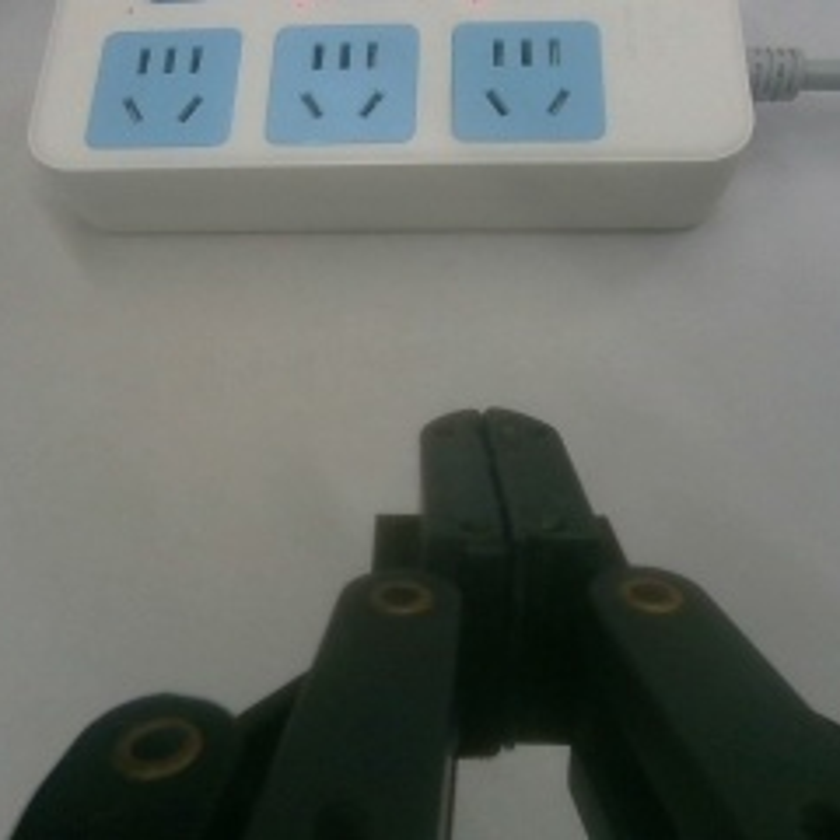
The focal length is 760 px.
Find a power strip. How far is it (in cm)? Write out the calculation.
Location: (285, 113)
Edge pixels: (33, 115), (750, 115)
Span in pixels = 750 - 33 = 717 px
Actual span ≈ 16.4 cm
Distance from the camera = focal length · actual span / span in pixels = 760 · 16.4 / 717 = 17.4 cm
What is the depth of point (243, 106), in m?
0.174
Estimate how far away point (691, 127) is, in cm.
16.8
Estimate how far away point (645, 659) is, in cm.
6.3
